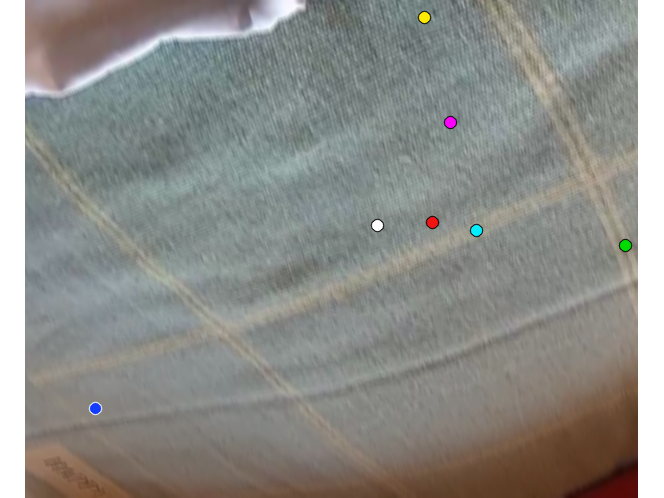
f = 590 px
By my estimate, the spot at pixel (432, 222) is 0.205 m from the camera.
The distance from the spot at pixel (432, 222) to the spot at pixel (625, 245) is 0.078 m.
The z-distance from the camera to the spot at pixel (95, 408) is 0.325 m.
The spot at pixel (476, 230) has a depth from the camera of 0.207 m.
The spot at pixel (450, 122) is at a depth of 0.179 m.
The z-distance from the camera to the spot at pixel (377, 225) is 0.207 m.
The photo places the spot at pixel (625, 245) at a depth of 0.207 m.
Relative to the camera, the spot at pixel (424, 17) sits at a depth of 0.157 m.
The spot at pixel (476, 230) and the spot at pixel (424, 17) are 0.081 m apart.
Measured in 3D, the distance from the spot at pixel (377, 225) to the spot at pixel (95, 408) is 0.221 m.
